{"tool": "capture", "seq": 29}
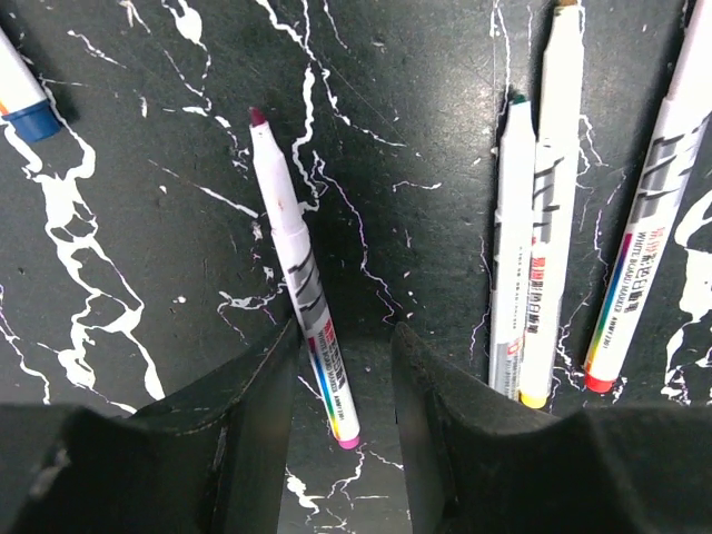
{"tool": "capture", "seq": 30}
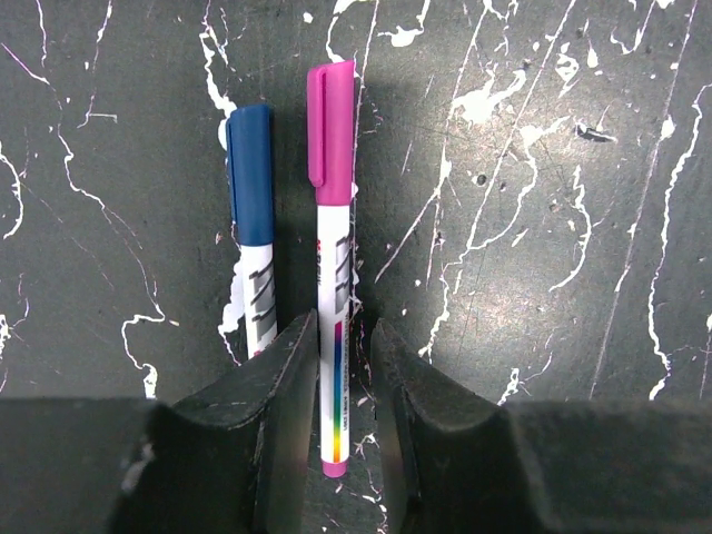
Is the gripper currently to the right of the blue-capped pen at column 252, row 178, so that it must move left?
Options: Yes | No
Yes
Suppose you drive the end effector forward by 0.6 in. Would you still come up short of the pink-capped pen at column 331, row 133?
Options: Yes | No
Yes
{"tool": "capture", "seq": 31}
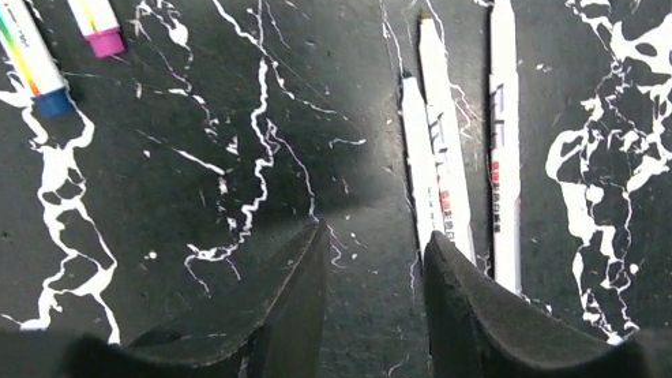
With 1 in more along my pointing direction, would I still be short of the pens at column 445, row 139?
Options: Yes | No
Yes
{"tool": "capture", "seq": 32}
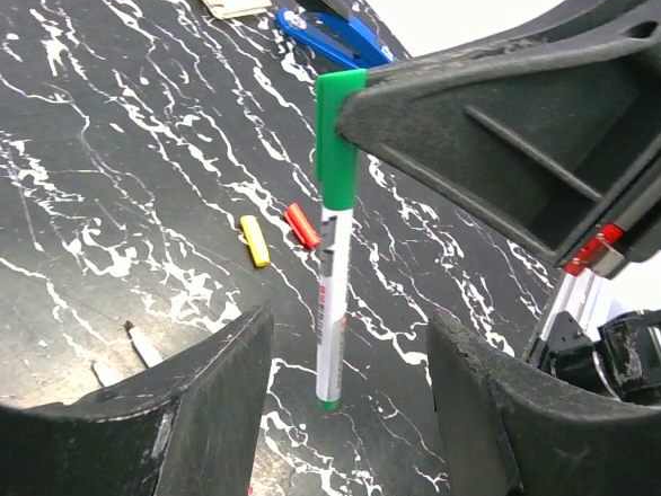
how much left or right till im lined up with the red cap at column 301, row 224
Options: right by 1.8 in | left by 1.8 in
left by 1.8 in
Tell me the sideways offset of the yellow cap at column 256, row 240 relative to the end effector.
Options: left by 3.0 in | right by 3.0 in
left by 3.0 in
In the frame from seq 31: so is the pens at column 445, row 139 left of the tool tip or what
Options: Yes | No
No
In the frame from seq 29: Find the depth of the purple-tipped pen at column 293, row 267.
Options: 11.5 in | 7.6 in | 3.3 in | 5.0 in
5.0 in
